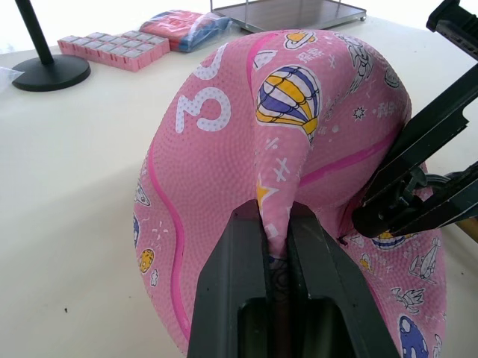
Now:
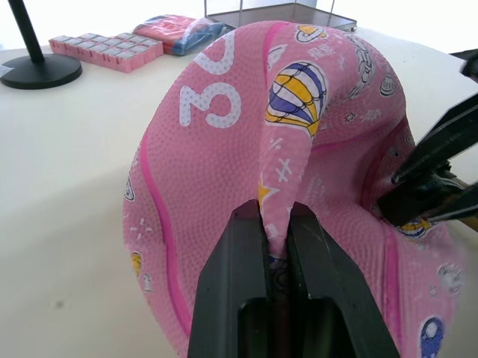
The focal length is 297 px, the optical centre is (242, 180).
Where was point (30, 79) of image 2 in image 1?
[40, 81]
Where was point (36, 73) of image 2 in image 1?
[46, 75]
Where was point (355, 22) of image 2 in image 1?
[364, 11]
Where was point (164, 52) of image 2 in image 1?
[171, 49]
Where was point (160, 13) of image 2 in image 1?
[165, 9]
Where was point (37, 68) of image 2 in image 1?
[47, 70]
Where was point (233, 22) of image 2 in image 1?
[239, 15]
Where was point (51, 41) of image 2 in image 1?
[59, 41]
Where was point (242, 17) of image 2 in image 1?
[248, 10]
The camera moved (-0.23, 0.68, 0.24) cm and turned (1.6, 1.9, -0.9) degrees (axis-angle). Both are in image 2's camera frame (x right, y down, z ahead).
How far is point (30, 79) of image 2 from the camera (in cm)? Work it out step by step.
Match in image 1: (40, 81)
Lens distortion: too large to triangulate
Depth ~ 35.6 cm
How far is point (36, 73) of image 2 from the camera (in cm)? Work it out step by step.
Match in image 1: (46, 75)
Lens distortion: small
Without the rotation = (46, 75) rotated by (-1.6, -1.9, 0.9) degrees = (35, 79)
Disparity in y = 79 - 73 = 6 px, too small to triangulate
Depth ~ 36.6 cm
